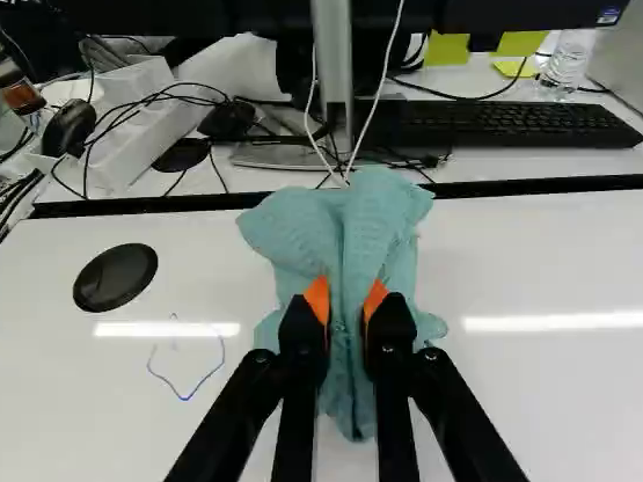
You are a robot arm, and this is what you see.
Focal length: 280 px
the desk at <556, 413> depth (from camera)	8 inches
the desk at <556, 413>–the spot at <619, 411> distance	2 inches
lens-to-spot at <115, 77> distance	17 inches
